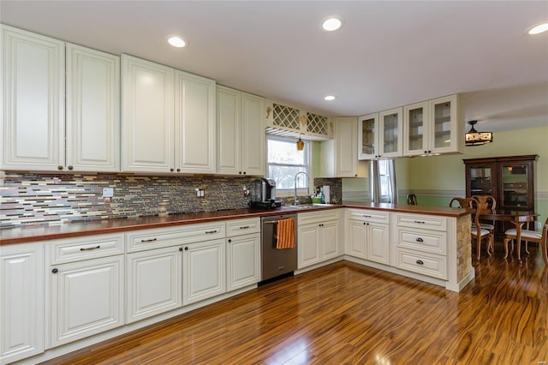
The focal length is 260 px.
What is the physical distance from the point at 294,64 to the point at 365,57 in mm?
650

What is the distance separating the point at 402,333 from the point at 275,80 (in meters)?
2.67

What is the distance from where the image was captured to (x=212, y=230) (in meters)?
2.54

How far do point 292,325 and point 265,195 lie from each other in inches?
66.6

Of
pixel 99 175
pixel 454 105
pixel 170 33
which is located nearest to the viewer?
pixel 170 33

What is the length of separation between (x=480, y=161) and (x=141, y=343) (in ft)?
22.1

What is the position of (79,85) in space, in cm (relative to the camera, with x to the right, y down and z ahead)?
(-159, -79, 210)

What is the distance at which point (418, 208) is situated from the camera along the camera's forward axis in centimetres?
338

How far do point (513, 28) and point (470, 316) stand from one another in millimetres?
2375

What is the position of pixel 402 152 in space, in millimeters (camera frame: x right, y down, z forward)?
(1896, -435, 3791)

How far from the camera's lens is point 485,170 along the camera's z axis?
5.54 meters

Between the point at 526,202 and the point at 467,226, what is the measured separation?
3.29 meters

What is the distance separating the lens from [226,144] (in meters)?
2.99

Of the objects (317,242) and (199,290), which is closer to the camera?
(199,290)

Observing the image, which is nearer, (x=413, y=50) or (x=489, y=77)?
(x=413, y=50)

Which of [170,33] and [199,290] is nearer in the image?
[170,33]

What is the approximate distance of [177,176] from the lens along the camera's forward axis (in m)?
2.89

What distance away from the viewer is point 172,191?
9.34 ft

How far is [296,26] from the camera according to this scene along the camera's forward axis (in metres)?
1.87

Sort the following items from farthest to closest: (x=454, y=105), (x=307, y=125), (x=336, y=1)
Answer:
(x=307, y=125), (x=454, y=105), (x=336, y=1)

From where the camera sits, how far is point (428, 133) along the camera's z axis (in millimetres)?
3500

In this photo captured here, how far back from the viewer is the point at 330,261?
3836 millimetres

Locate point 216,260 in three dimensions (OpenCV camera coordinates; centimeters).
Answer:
(-57, 78, 256)
